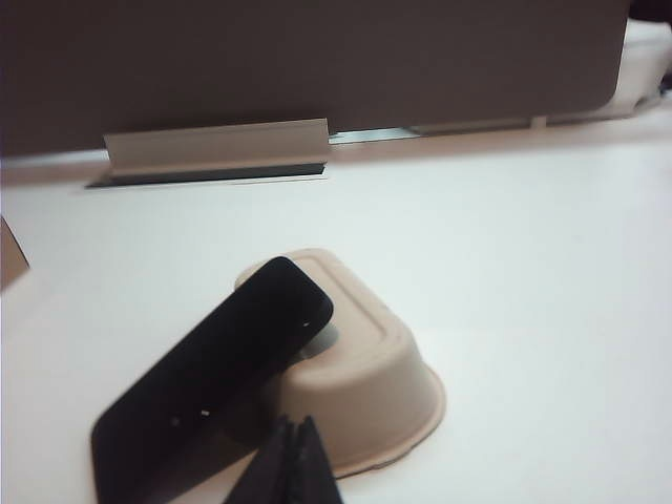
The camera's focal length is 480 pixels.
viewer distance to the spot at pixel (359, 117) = 0.760 meters
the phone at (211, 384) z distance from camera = 0.268 meters
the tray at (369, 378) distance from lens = 0.257 meters
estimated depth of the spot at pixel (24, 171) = 0.864 meters
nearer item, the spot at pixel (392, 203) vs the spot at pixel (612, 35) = The spot at pixel (392, 203)
